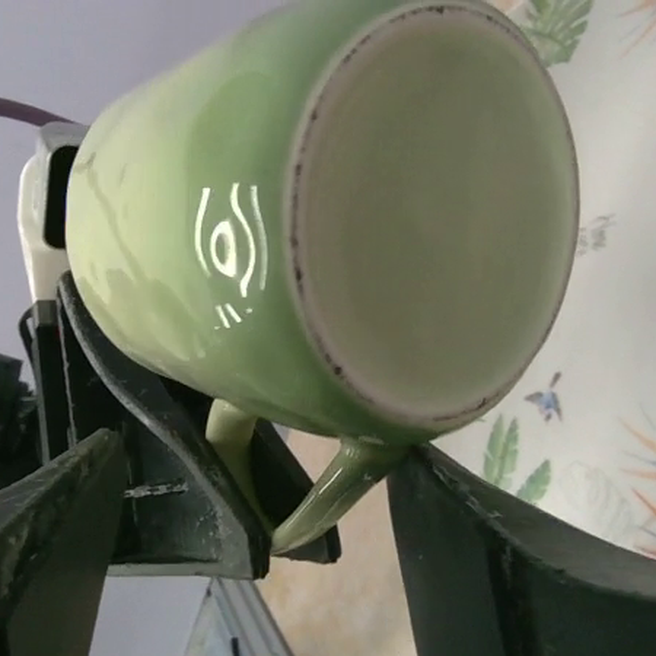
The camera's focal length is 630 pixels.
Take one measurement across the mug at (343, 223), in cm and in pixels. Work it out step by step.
Physical span ≈ 8.0 cm
Edge pixels: (211, 46), (483, 412)
Span in the image = √((483 − 211)² + (412 − 46)²) = 456 px
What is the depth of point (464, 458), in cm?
45.8
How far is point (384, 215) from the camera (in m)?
0.097
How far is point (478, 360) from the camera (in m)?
0.112
